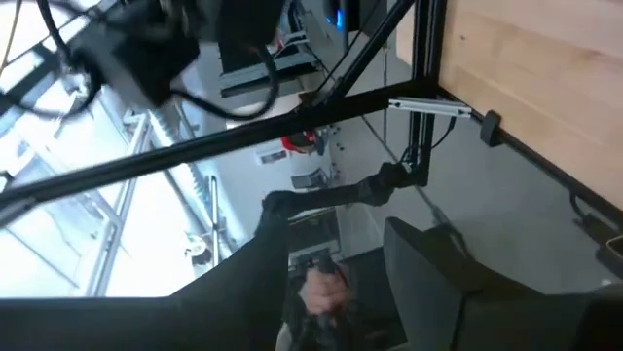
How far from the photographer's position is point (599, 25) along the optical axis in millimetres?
326

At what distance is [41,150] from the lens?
108.91 inches

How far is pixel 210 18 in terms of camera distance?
181mm

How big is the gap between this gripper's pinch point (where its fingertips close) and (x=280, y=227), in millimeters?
22

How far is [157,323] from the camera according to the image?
0.035 metres

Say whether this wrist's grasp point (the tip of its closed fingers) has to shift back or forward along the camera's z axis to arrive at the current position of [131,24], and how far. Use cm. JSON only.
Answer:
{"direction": "forward", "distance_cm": 10.1}

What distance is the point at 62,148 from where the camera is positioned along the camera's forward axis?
9.772 ft

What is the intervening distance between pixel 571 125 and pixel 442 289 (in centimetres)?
44.1

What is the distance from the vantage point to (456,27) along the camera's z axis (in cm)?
54.1

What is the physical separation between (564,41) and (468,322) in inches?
17.56

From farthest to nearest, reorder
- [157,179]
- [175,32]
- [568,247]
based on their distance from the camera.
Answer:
1. [157,179]
2. [568,247]
3. [175,32]

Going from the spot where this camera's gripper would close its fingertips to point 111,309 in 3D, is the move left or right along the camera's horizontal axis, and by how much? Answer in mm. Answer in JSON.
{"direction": "left", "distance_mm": 32}

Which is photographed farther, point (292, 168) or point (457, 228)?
point (292, 168)

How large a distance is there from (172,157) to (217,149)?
84 mm

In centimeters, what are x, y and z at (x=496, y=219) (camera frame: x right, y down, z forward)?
(114.4, 25.8, 190.0)

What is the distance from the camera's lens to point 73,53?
23.5 cm

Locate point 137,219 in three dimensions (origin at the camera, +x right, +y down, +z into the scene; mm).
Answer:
(-2051, 510, 3768)

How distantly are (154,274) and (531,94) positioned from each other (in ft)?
13.727

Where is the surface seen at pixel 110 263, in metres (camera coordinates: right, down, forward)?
(-2.046, 0.892, 3.231)

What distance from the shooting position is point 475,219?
213.1cm

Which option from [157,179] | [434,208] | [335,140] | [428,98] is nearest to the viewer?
[428,98]

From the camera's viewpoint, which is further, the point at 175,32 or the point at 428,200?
the point at 428,200

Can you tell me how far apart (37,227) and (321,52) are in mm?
3873

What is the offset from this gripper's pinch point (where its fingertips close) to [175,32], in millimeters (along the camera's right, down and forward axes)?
(-106, -122, 116)

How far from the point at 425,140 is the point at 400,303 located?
0.711 metres

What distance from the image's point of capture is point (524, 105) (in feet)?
1.461

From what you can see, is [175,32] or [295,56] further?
[295,56]
